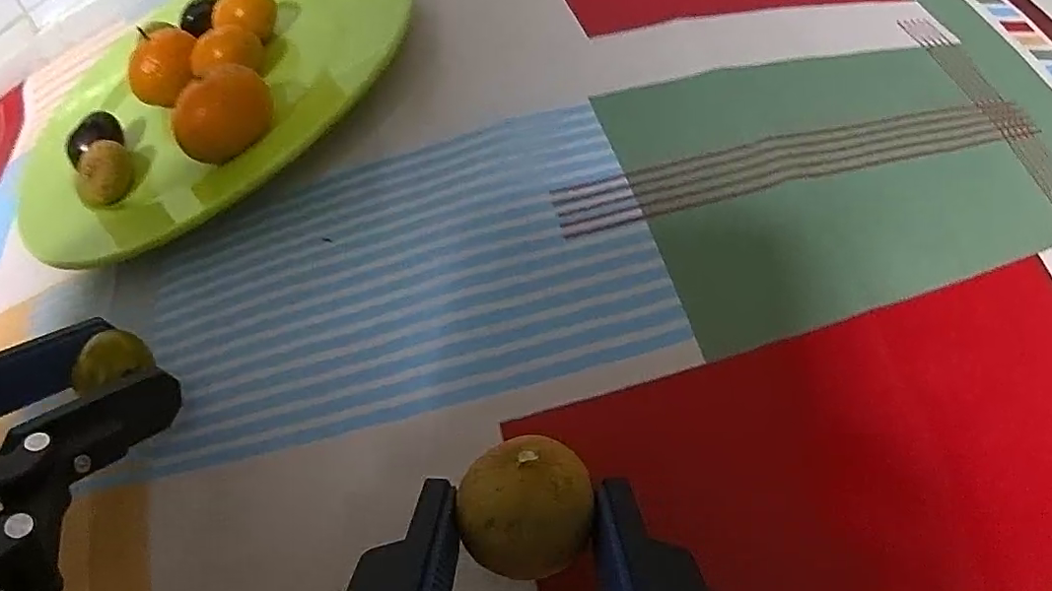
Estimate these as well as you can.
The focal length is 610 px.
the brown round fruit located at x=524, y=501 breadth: 25 mm
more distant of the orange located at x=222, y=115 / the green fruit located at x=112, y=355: the orange
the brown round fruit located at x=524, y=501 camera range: 103 mm
